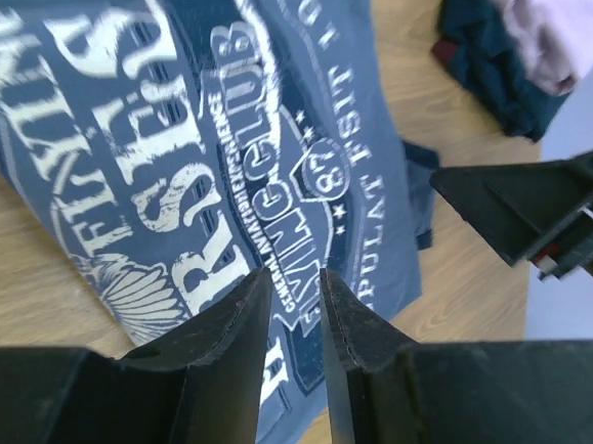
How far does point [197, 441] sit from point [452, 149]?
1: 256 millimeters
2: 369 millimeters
2
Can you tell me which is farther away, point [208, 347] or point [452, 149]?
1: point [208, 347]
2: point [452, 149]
2
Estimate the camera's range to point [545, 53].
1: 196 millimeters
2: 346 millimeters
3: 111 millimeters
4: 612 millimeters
2
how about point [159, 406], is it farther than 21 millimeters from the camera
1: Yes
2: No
1
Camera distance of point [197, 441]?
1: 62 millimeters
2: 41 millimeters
1
